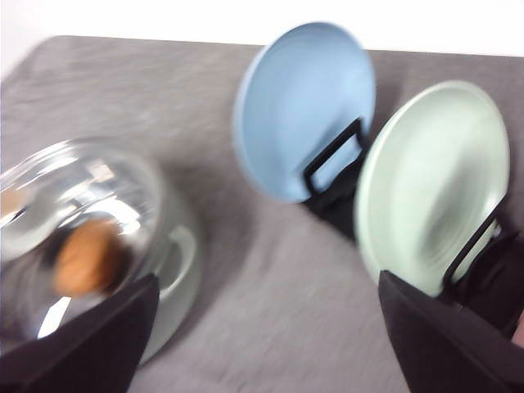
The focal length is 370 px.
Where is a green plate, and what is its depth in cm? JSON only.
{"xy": [435, 173], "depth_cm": 36.9}
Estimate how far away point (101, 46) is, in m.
0.805
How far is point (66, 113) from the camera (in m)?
0.702
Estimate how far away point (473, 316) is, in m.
0.359
